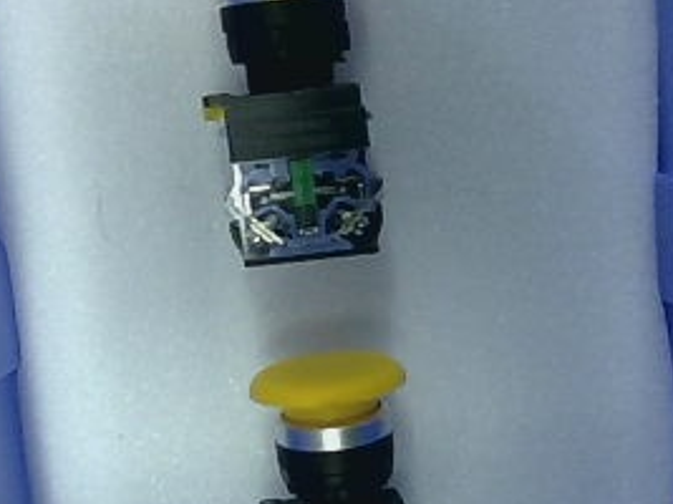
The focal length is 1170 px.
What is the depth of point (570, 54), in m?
0.291
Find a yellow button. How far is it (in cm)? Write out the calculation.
Location: (321, 389)
Edge pixels: (250, 389), (396, 389)
Apparent span = 396 - 250 = 146 px
Real span: about 3.5 cm
Depth = focal length * real span / apparent span = 1170 * 3.5 / 146 = 28.0 cm
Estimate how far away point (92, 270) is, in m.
0.298
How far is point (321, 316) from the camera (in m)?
0.301
